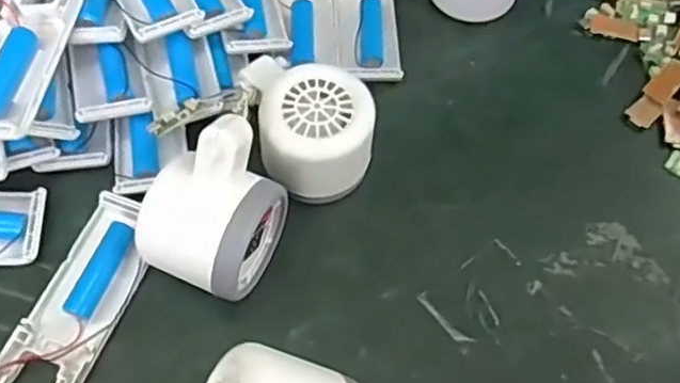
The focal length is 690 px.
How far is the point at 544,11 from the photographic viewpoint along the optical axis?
445 millimetres

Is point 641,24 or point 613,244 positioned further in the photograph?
point 641,24

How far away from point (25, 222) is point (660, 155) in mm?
347

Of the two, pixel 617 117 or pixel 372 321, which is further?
pixel 617 117

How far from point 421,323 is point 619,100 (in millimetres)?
187

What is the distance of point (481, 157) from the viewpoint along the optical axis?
1.290ft

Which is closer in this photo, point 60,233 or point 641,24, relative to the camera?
point 60,233

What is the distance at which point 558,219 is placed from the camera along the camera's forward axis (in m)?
0.376

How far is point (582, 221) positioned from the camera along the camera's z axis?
14.80 inches

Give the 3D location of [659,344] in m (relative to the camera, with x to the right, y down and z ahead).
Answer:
(0.155, 0.074, 0.342)

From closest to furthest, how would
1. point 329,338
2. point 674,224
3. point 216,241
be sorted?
1. point 216,241
2. point 329,338
3. point 674,224

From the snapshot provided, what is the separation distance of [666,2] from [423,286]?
10.00 inches

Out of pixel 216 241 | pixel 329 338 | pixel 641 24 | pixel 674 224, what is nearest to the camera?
pixel 216 241

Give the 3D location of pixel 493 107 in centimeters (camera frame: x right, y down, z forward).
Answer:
(9.1, -5.1, 41.0)

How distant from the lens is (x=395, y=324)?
1.133 ft

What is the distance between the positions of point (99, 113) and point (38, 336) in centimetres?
11.5

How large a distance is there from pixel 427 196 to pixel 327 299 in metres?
0.080

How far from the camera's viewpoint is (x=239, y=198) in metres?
0.308

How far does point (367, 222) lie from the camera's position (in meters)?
0.371

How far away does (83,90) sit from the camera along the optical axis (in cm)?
37.3

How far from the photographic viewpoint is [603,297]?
0.356 meters

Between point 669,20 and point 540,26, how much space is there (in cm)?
8.0

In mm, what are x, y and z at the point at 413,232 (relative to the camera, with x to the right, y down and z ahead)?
(39, 21, 369)
